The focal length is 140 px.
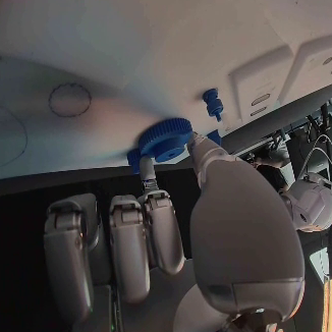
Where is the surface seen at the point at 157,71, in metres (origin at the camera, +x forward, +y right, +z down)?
(0.074, -0.006, -0.044)

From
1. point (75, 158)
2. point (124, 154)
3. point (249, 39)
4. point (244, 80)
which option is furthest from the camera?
point (124, 154)

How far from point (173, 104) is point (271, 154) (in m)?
1.753

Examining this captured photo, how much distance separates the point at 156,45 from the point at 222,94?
85 millimetres

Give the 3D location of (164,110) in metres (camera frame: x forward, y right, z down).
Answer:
(0.115, -0.002, -0.038)

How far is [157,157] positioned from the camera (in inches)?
5.86

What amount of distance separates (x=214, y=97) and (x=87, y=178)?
0.723 feet

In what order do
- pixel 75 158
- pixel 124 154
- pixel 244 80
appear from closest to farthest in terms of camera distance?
pixel 244 80 → pixel 75 158 → pixel 124 154

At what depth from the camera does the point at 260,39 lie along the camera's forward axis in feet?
0.199

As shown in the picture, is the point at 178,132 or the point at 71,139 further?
the point at 178,132

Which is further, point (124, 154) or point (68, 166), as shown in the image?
point (124, 154)

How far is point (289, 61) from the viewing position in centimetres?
7.1

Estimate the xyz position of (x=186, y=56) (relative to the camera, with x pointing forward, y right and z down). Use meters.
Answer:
(0.069, 0.010, -0.050)

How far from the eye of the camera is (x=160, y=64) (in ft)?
0.232

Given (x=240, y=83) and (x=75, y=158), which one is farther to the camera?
(x=75, y=158)

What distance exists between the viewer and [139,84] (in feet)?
0.263

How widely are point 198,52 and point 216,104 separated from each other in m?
0.046

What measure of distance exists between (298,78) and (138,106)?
160 mm

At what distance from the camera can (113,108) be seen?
3.49 inches

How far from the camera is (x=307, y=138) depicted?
2.688 feet

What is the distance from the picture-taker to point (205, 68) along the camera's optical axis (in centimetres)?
8.2

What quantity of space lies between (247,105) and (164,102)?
0.317 ft

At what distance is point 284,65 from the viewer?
0.076m
